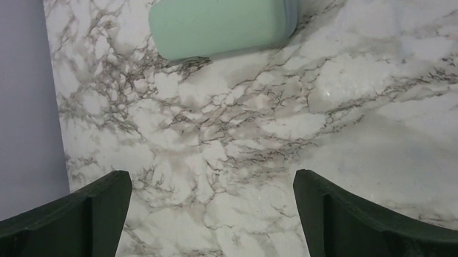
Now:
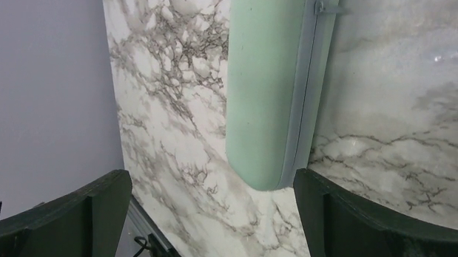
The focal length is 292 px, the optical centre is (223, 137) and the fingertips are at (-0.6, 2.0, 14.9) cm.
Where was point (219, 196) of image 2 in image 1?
[165, 183]
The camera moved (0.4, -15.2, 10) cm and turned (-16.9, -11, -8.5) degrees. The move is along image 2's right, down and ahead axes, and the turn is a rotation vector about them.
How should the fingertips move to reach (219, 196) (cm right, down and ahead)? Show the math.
Match in image 1: (165, 183)
Lens distortion: small
With the camera's turn undone = (165, 183) rotated by (16.9, 11, 8.5) degrees = (222, 91)
Shift in y = 91 - 196 = -105 px
Pixels from centre = 91 - 137 = -46 px
Depth = (focal length * move down - pixels from centre * move ahead) / shift = (292 * (-15.2) - (-46) * 10) / (-105) = (-4438.4 - (-460)) / (-105) = -3978.4 / (-105) = 37.9 cm
Right of the camera = (x - centre x) * depth / focal length = (219 - 223) * 37.9 / 292 = -0.5 cm
Down from the camera = (y - centre y) * depth / focal length = (196 - 137) * 37.9 / 292 = 7.7 cm
From the fingertips = (right, down, depth) - fingertips = (-0.5, 7.7, 37.9) - (-0.6, 2.0, 14.9) = (0.1, 5.7, 23.0) cm
If I closed now, would that point be between the fingertips? no
